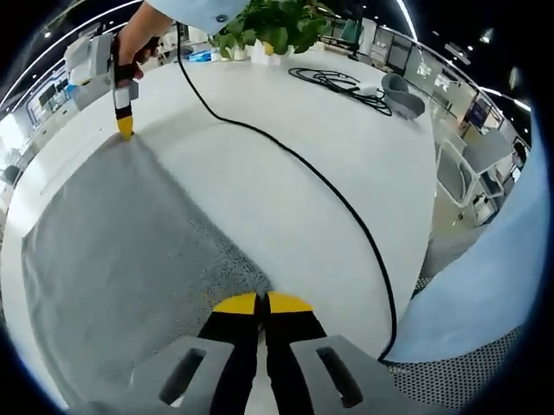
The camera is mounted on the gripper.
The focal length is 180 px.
Question: From the camera, how far is the surface at (280, 145) (mm)? Tell me briefly.
Answer: Somewhere near 216 millimetres.

Question: Please give distance of the surface at (186, 328) from the surface at (162, 301). Measure in mm. Tell me briefly.
Answer: That's roughly 28 millimetres.

Question: Quick one: depth of the surface at (212, 71) (mm)? Tell me briefly.
Answer: I'd say 429 millimetres.

Question: Which is nearer to the camera, would you say: the surface at (162, 301) or the surface at (399, 201)? Tell me briefly.
Answer: The surface at (162, 301) is nearer.

